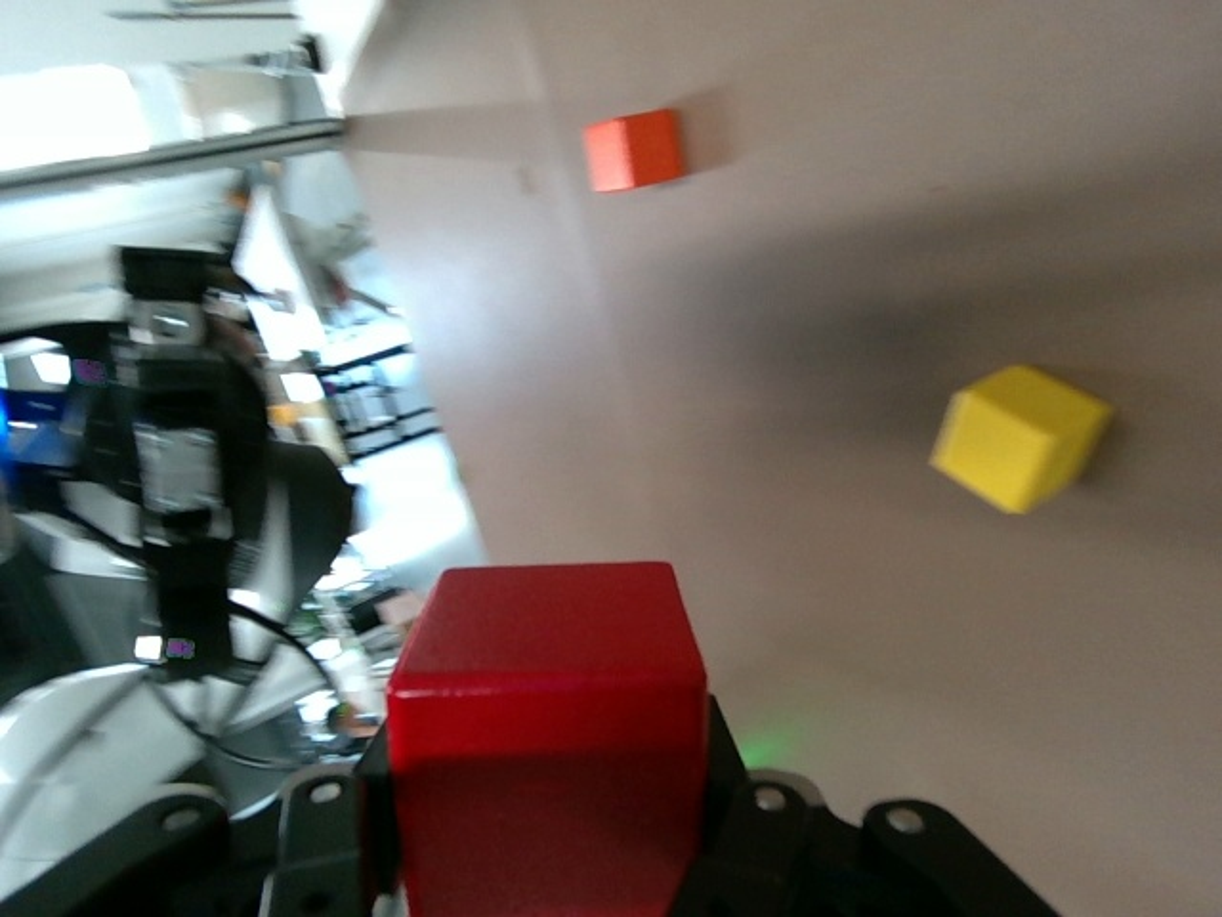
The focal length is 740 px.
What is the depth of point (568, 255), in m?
0.749
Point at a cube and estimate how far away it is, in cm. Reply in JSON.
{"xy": [1020, 434], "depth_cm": 33.8}
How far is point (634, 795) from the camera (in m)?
0.121
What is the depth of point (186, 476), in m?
0.282
